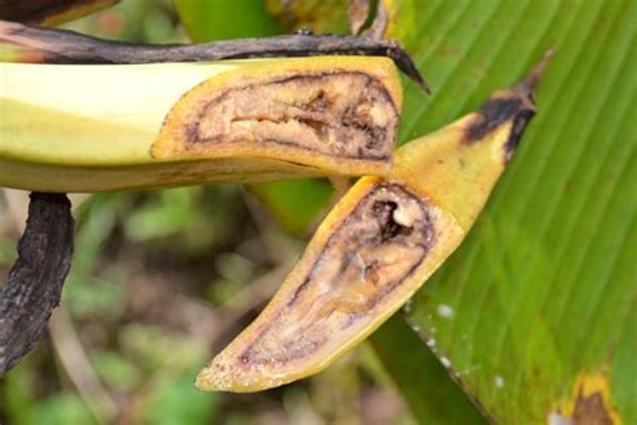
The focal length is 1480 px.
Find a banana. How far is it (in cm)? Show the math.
Location: (376, 248)
Edges: (226, 390), (540, 70)
Size in the image = √((540 − 226)² + (390 − 70)²) = 448 px
True size ≈ 12.5 cm
Distance = focal length × true size ÷ size in the image = 1480 × 12.5 ÷ 448 = 41.3 cm
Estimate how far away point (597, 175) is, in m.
0.48
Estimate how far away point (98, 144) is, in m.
0.35
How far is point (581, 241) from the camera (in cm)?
48.6
